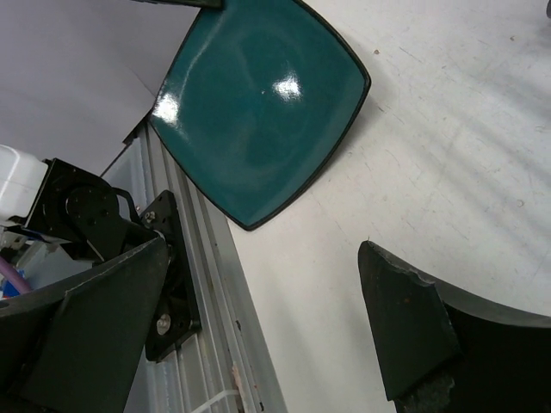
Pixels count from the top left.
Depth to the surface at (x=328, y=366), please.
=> It's roughly 21.7 cm from the lens.
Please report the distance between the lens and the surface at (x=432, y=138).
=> I'd estimate 23.5 cm.
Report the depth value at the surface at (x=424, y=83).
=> I'd say 25.7 cm.
